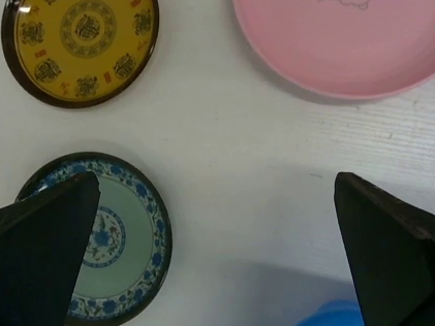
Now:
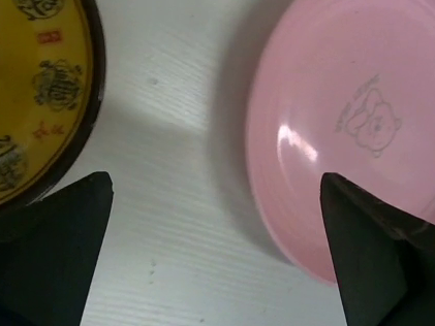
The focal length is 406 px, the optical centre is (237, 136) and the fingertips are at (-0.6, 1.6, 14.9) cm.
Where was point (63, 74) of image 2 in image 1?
[144, 16]
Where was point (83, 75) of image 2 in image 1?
[151, 12]
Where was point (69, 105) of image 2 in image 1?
[148, 29]
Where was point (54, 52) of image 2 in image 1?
[139, 8]
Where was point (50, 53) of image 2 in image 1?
[137, 9]
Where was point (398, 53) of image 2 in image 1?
out of view
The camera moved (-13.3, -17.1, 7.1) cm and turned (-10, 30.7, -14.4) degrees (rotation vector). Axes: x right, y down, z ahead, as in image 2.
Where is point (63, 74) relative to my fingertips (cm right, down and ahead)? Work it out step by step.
Match in image 1: (144, 16)
Lens distortion: small
With the camera's turn undone = (144, 16) rotated by (10, -30.7, 14.4) degrees = (-106, -187)
Disparity in y = -187 - 74 = -261 px
Pixels from centre = -187 - 136 = -323 px
Depth = (focal length * move down - pixels from centre * move ahead) / disparity = (406 * (-17.1) - (-323) * 7.1) / (-261) = (-6942.6 - (-2293.3)) / (-261) = -4649.3 / (-261) = 17.8 cm
Right of the camera = (x - centre x) * depth / focal length = (63 - 237) * 17.8 / 406 = -7.6 cm
Down from the camera = (y - centre y) * depth / focal length = (74 - 136) * 17.8 / 406 = -2.7 cm
Offset = (right, down, depth) - fingertips = (-7.6, -2.7, 17.8) - (-0.6, 1.6, 14.9) = (-7.0, -4.3, 2.9) cm
Between the fingers? no
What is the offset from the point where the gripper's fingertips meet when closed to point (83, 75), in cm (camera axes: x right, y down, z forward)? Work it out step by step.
Match in image 1: (151, 12)
Lens distortion: small
With the camera's turn undone = (151, 12) rotated by (10, -30.7, 14.4) degrees = (-92, -187)
Disparity in y = -187 - 75 = -262 px
Pixels from centre = -187 - 136 = -323 px
Depth = (focal length * move down - pixels from centre * move ahead) / disparity = (406 * (-17.1) - (-323) * 7.1) / (-262) = (-6942.6 - (-2293.3)) / (-262) = -4649.3 / (-262) = 17.7 cm
Right of the camera = (x - centre x) * depth / focal length = (83 - 237) * 17.7 / 406 = -6.7 cm
Down from the camera = (y - centre y) * depth / focal length = (75 - 136) * 17.7 / 406 = -2.7 cm
Offset = (right, down, depth) - fingertips = (-6.7, -2.7, 17.7) - (-0.6, 1.6, 14.9) = (-6.1, -4.3, 2.8) cm
Between the fingers? no
